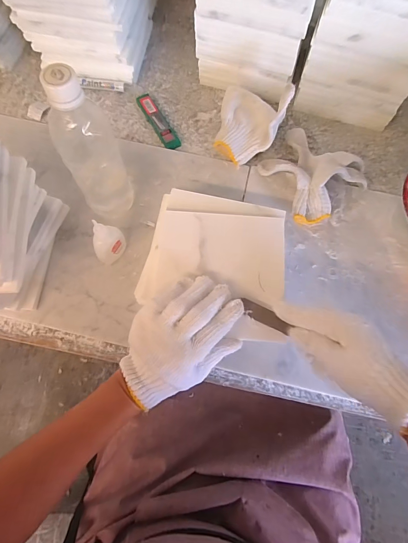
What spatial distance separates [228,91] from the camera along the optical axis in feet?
1.60

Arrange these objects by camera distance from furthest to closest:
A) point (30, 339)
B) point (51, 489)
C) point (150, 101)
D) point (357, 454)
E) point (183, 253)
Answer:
point (357, 454)
point (150, 101)
point (30, 339)
point (183, 253)
point (51, 489)

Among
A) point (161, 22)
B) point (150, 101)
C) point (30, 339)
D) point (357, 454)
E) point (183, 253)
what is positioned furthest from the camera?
point (357, 454)

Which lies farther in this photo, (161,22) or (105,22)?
(161,22)

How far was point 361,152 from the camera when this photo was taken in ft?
1.67

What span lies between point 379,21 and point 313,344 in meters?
0.40

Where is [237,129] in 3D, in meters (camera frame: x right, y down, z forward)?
(0.050, -0.213, 0.471)

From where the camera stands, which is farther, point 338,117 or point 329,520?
point 338,117

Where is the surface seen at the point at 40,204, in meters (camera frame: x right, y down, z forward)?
(-0.202, -0.083, 0.389)

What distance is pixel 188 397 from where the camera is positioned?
49.7cm

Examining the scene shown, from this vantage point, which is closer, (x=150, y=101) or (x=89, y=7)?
(x=89, y=7)

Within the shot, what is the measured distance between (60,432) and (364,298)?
39.5 cm

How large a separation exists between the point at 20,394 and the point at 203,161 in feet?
3.68

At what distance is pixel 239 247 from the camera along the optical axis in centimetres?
38.6

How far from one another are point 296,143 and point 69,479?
50.7cm

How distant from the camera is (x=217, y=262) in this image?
0.38 metres

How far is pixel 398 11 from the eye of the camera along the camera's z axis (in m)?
0.37

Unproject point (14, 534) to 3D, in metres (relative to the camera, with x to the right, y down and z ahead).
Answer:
(-0.153, 0.213, 0.255)

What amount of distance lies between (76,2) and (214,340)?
476 mm

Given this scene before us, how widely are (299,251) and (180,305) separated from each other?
0.691 feet

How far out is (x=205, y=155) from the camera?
19.67 inches

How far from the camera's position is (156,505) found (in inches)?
15.10

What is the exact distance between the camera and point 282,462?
42.7cm
